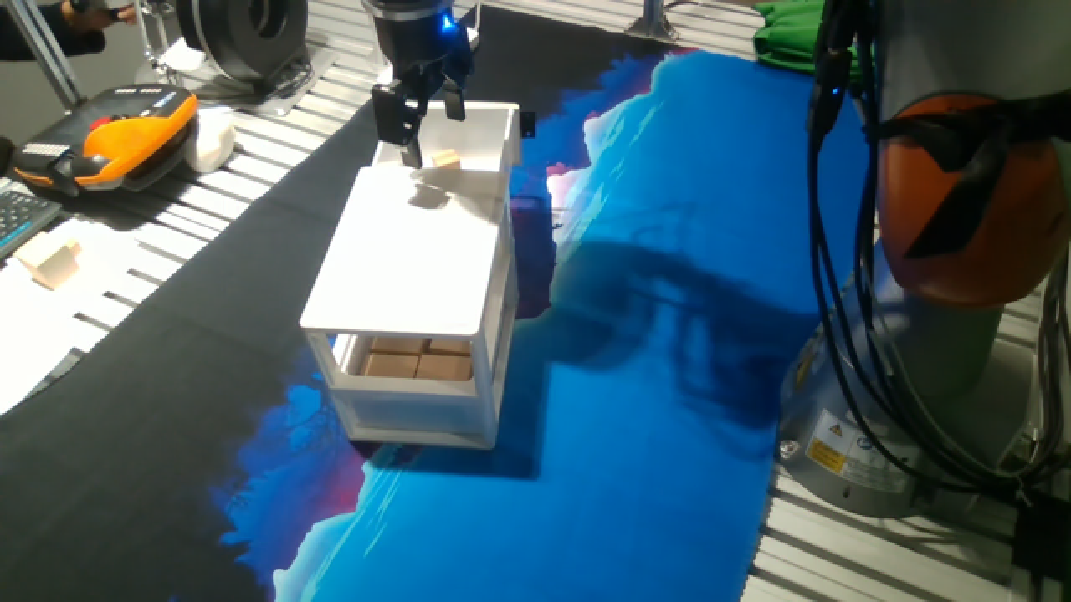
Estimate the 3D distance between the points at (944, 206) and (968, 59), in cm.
8.8
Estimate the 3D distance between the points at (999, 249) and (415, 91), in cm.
51.3
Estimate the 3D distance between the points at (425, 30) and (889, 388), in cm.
51.5
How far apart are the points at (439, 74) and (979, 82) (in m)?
0.489
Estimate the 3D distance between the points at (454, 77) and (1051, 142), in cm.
53.1
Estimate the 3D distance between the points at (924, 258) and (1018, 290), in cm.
5.7
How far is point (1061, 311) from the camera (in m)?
0.506
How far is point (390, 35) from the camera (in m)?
0.702
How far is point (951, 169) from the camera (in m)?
0.475
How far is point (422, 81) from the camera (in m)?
0.746
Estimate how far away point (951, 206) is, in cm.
48.1
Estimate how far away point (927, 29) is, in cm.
46.3
